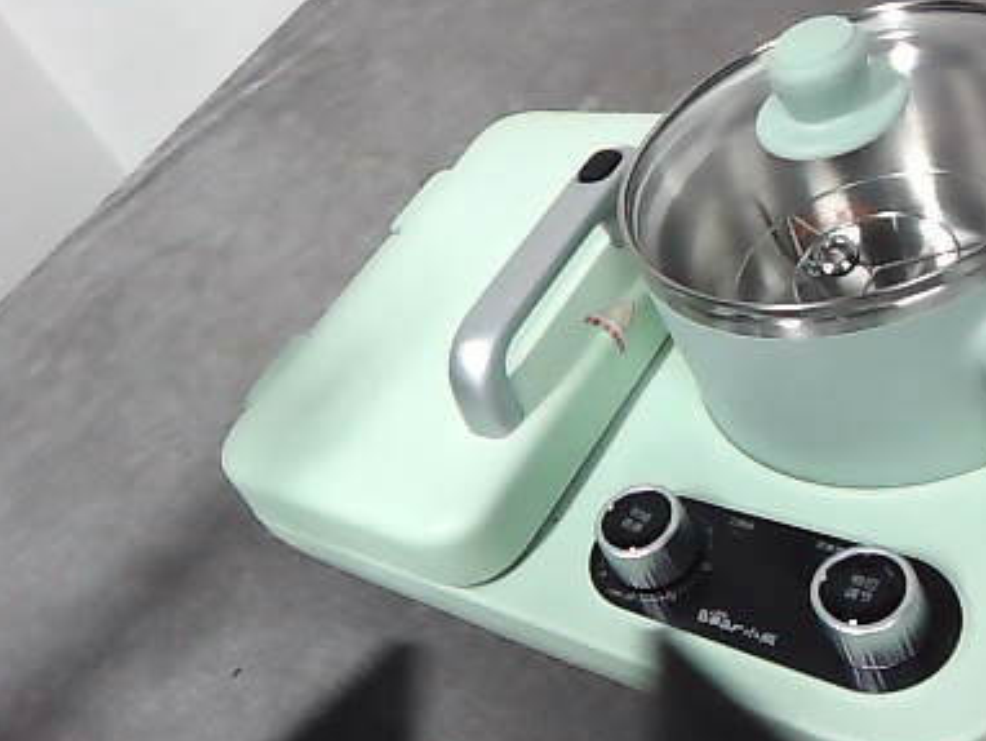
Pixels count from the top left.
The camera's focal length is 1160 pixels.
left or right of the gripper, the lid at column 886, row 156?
right

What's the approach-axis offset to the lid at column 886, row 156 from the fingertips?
28.6 cm

